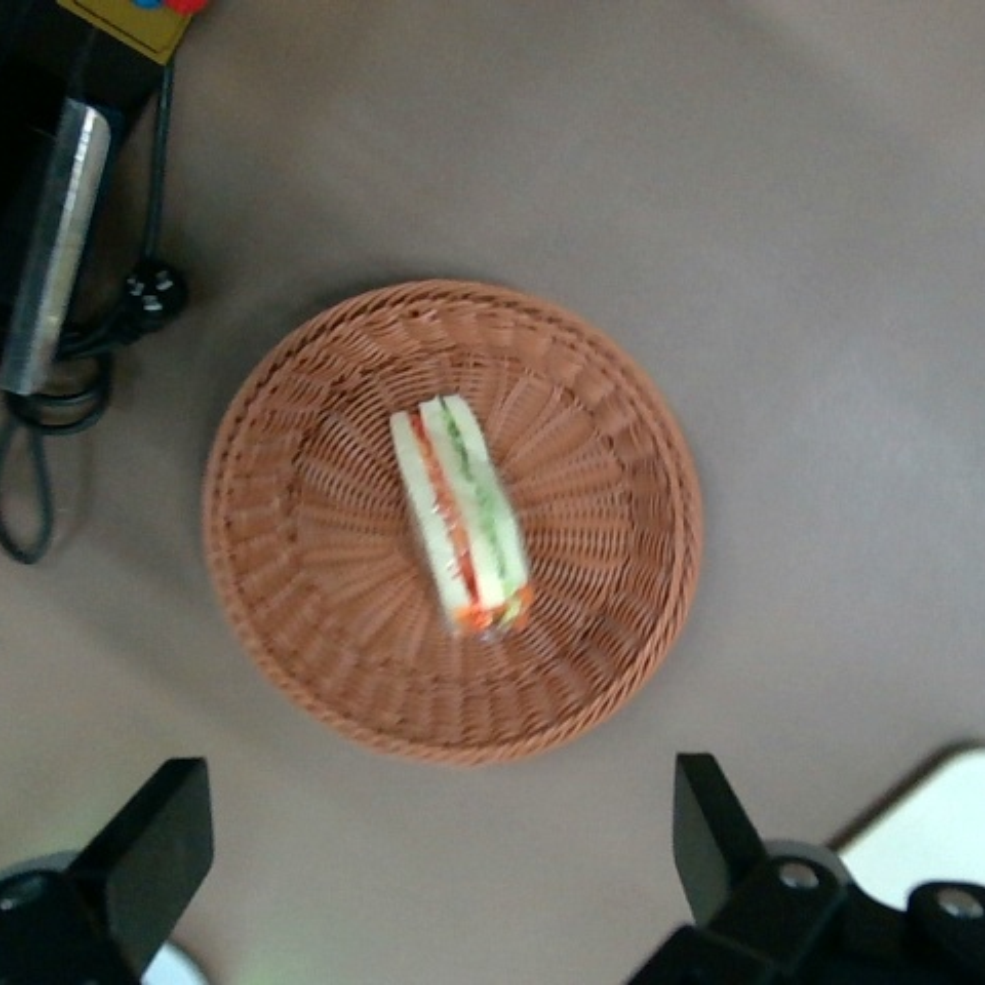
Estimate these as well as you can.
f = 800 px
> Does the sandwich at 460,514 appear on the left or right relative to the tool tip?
left
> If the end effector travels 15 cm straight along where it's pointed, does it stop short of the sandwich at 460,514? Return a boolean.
True
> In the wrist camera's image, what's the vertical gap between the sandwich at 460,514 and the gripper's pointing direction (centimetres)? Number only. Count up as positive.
0.2
